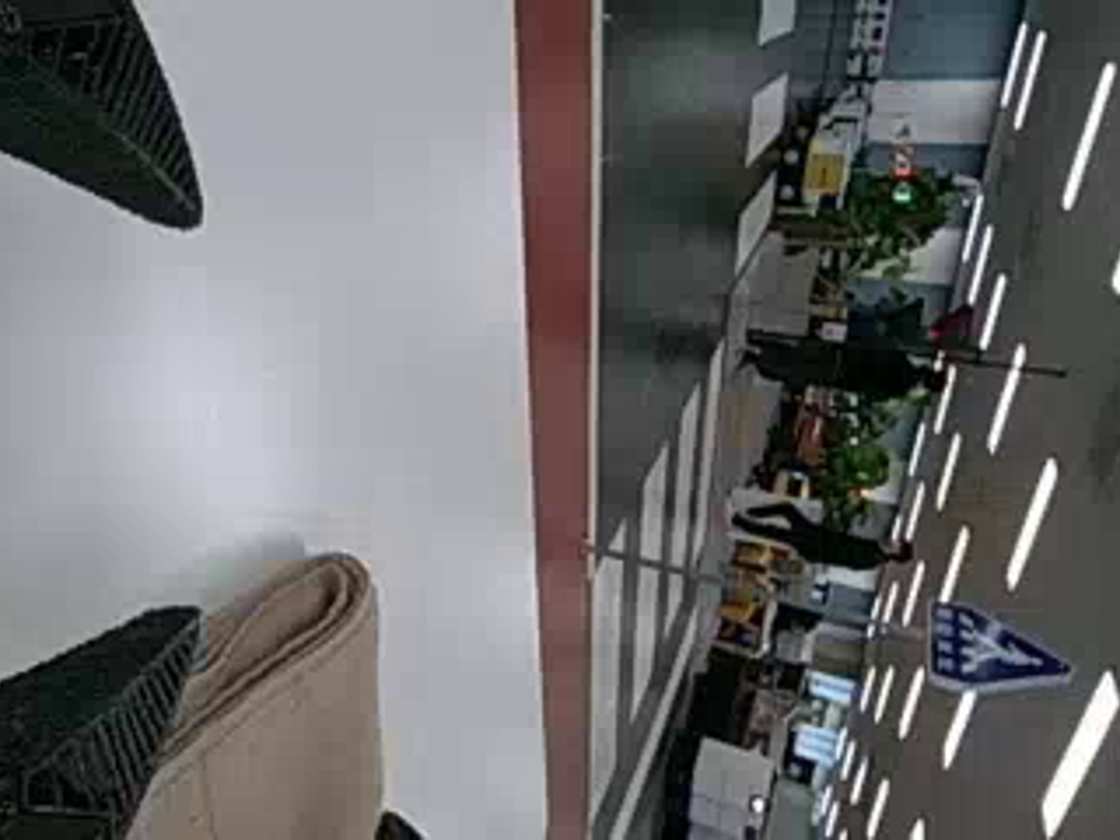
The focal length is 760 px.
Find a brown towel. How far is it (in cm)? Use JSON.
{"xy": [271, 764], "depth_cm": 34.9}
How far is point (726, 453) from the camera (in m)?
7.474
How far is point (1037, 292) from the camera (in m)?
7.315
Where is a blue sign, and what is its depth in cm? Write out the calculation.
Pixel: (988, 659)
Opposite edges: (929, 647), (1041, 647)
Size in the image = 1041 - 929 = 112 px
Actual size ≈ 44.3 cm
Depth = focal length * actual size / size in the image = 760 * 44.3 / 112 = 300.6 cm
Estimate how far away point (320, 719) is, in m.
0.370
